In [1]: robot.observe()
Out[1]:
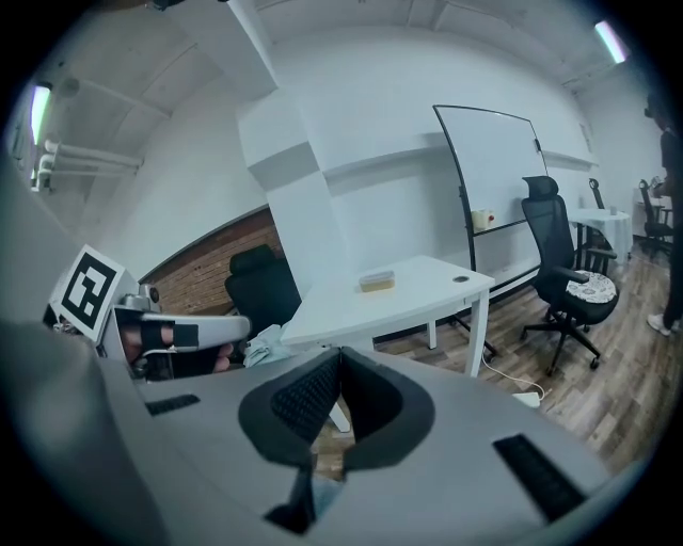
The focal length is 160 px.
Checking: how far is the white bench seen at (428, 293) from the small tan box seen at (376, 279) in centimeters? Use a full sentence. The estimated distance from the small tan box seen at (376, 279) to the white bench seen at (428, 293) is 22.2 centimeters.
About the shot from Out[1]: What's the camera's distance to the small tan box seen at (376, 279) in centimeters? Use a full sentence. Relative to the camera, the small tan box seen at (376, 279) sits at a depth of 67.8 centimeters.
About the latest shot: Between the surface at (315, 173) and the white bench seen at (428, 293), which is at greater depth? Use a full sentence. Comparing the surface at (315, 173) with the white bench seen at (428, 293), the object at greater depth is the surface at (315, 173).
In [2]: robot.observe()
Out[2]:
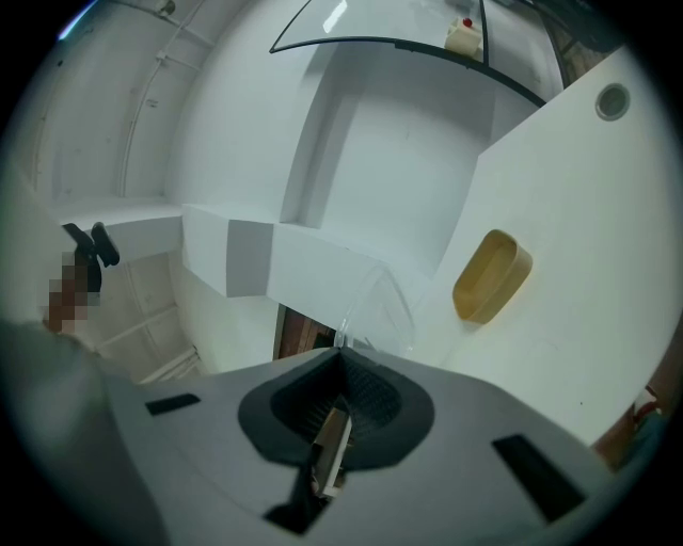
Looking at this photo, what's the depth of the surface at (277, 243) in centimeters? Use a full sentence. Seen from the camera, the surface at (277, 243) lies at a depth of 71.2 centimeters.
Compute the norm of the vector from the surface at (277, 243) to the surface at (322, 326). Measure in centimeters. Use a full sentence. Going straight from the surface at (277, 243) to the surface at (322, 326) covers 60.3 centimeters.
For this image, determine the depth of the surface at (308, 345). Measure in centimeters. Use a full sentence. The surface at (308, 345) has a depth from the camera of 110.2 centimeters.
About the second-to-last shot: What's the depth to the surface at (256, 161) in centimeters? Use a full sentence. Looking through the camera, the surface at (256, 161) is about 76.6 centimeters away.
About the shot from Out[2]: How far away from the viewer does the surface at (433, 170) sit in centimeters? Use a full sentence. The depth of the surface at (433, 170) is 58.7 centimeters.
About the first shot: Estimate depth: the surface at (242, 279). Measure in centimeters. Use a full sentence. The picture puts the surface at (242, 279) at a depth of 106.4 centimeters.
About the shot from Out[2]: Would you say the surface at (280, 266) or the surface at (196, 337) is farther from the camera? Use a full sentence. Seen from the camera, of the surface at (280, 266) and the surface at (196, 337) the further one is the surface at (196, 337).
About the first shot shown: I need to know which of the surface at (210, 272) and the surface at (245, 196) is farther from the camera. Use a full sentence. In terms of distance to the camera, between the surface at (210, 272) and the surface at (245, 196) the larger belongs to the surface at (210, 272).
